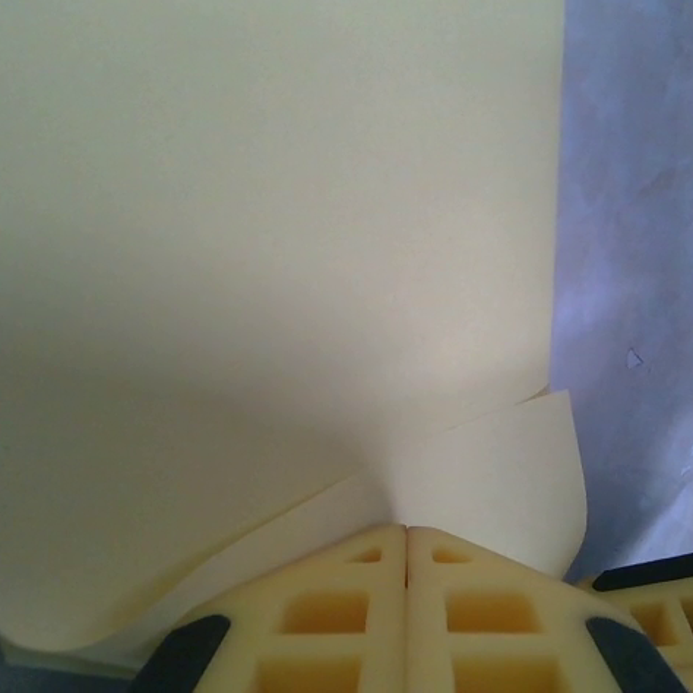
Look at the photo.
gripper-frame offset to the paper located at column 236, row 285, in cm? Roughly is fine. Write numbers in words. Two centimetres to the left, five centimetres up, one centimetre back
